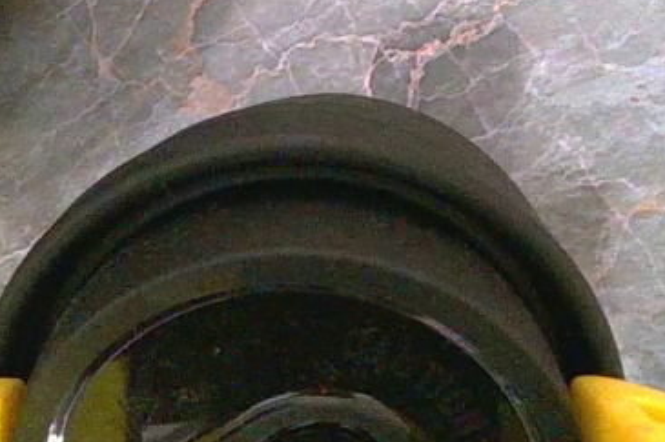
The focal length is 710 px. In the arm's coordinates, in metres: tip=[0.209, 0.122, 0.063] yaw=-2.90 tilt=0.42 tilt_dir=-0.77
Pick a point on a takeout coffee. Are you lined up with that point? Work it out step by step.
Takeout coffee: at (290, 315)
Going straight down, the gripper lands at: (299, 412)
Offset right in the picture ~ 0.001 m
Offset up in the picture ~ 0.017 m
Picture right, in the arm's axes = (cos(yaw), sin(yaw)) = (cos(-2.90), sin(-2.90)) = (-0.971, -0.239)
Picture up, in the arm's axes = (-sin(yaw), cos(yaw)) = (0.239, -0.971)
Move = offset right * picture right + offset up * picture up = 0.001 * (-0.971, -0.239) + 0.017 * (0.239, -0.971) = (0.003, -0.017) m
New position = tip + move = (0.209, 0.122) + (0.003, -0.017) = (0.212, 0.105) m
Length of the move = sqrt(0.003**2 + (-0.017)**2) = 0.017 m
Lined up (within 0.02 m)? 0.017 < 0.02, so yes
